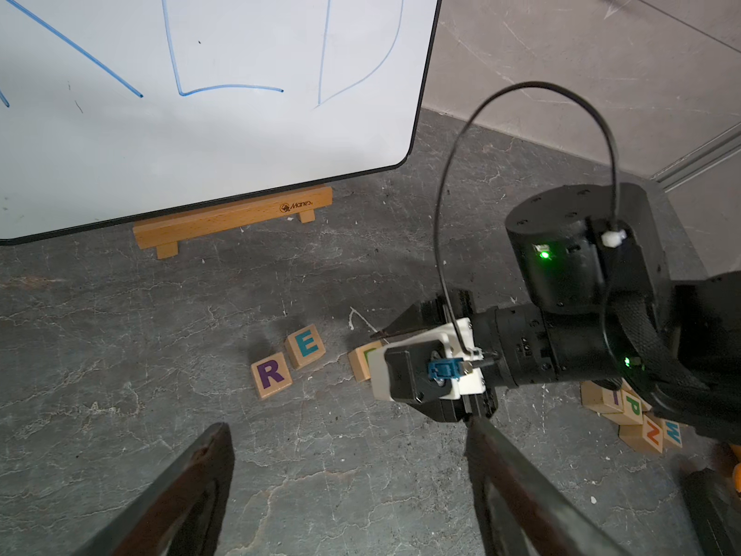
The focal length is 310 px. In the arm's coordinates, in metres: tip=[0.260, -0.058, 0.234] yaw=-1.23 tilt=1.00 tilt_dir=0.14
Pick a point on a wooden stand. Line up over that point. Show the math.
Wooden stand: at (160, 232)
Spot straight below the gripper: (276, 447)
Error right in the image ≈ -0.124 m
Error up in the image ≈ 0.154 m
Image right, in the arm's axes = (cos(yaw), sin(yaw)) = (cos(-1.23), sin(-1.23)) = (0.334, -0.942)
Image up, in the arm's axes = (-sin(yaw), cos(yaw)) = (0.942, 0.334)
Move = error right * image right + error up * image up = -0.124 * (0.334, -0.942) + 0.154 * (0.942, 0.334) = (0.104, 0.168) m
Target = tip + move = (0.260, -0.058) + (0.104, 0.168) = (0.364, 0.110) m
Distance to move = sqrt(0.104^2 + 0.168^2) = 0.198 m
Already lined up (within 0.02 m)? 0.198 >= 0.02, so no
